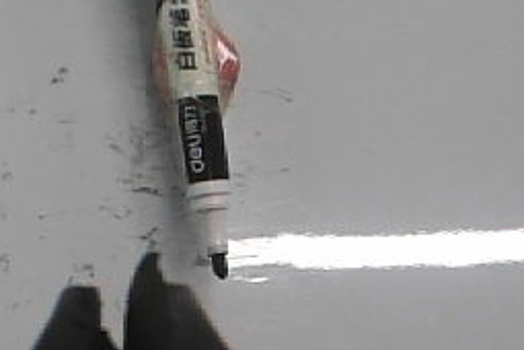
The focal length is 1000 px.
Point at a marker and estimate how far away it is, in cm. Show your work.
Pixel: (196, 60)
Edge pixels: (159, 80), (237, 61)
Span in pixels = sqrt((237 - 159)**2 + (80 - 61)**2) = 80 px
Actual span ~ 2.8 cm
Distance from the camera = focal length * actual span / span in pixels = 1000 * 2.8 / 80 = 35.0 cm
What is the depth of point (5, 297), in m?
0.341
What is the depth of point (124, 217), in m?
0.345
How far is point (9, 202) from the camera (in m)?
0.346
